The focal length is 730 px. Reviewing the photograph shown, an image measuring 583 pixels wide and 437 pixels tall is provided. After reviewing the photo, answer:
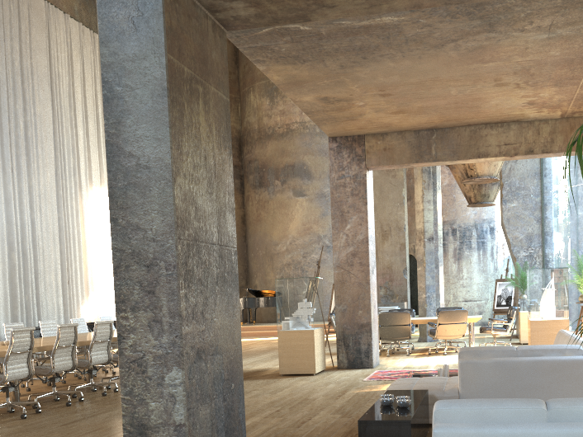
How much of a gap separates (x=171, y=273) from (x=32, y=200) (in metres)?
14.1

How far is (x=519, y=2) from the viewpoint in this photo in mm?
6964

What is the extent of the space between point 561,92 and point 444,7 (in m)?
3.71

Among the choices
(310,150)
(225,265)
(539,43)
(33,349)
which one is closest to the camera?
(225,265)

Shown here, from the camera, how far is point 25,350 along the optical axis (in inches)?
333

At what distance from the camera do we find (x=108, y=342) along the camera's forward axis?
33.7ft

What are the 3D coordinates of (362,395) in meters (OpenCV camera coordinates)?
(0.86, 2.15, 8.67)

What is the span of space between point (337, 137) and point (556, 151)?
350 cm

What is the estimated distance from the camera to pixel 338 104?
1033cm

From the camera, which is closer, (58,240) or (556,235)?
(58,240)

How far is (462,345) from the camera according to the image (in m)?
15.9

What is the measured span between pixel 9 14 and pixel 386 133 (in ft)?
33.3

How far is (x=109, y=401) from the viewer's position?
30.4ft

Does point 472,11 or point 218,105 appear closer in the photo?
point 218,105

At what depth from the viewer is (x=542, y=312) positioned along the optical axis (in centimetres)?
2802

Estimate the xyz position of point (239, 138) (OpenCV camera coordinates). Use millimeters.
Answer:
(-1974, -2999, 28981)

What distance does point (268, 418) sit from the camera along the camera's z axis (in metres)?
7.30

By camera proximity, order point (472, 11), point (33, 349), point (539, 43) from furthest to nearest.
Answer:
point (33, 349), point (539, 43), point (472, 11)

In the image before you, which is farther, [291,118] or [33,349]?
[291,118]

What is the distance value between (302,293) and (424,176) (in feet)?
87.4

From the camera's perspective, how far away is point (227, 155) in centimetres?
563

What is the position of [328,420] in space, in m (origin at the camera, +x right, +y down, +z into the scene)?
(0.36, 1.99, 6.97)

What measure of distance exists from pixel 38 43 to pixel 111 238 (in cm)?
1542
